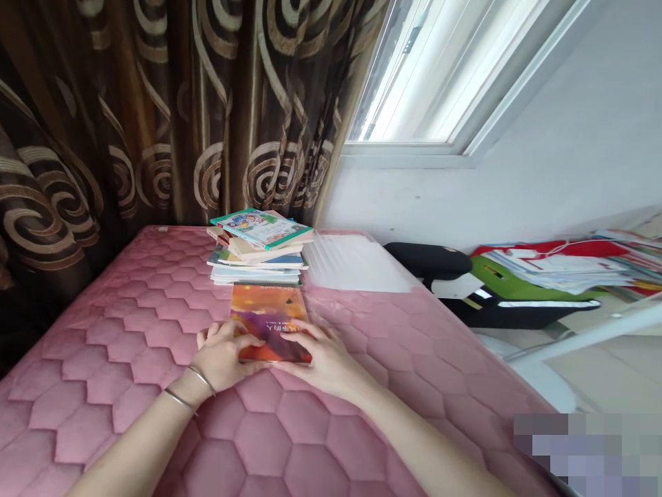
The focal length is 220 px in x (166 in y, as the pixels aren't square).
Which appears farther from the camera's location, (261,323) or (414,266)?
(414,266)

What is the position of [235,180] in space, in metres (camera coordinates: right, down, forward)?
(-0.294, -0.302, 0.664)

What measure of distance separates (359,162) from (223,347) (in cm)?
89.4

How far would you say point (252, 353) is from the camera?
0.337 m

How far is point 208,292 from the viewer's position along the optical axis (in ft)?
1.445

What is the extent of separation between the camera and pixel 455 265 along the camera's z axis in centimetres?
115.1

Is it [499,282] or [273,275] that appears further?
[499,282]

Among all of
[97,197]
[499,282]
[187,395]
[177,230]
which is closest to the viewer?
[187,395]

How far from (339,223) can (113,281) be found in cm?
91.6

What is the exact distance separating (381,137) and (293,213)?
2.639ft

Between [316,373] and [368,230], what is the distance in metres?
0.922

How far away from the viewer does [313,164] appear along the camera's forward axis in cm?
69.1

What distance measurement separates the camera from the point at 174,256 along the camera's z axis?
1.695ft

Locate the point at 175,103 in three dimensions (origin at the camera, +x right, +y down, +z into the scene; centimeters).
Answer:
(-37.2, -50.4, 45.3)

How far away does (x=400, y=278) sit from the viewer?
25.21 inches

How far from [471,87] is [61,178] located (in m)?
1.284

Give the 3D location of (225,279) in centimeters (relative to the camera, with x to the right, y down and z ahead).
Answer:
(-23.8, 10.1, 47.6)

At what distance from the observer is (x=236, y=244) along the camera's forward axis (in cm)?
45.6

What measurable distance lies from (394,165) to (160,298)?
0.976 meters

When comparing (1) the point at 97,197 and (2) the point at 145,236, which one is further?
(2) the point at 145,236

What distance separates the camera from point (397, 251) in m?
1.076

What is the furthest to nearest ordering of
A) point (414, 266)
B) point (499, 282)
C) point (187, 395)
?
1. point (499, 282)
2. point (414, 266)
3. point (187, 395)

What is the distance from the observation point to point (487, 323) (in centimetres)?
156.8
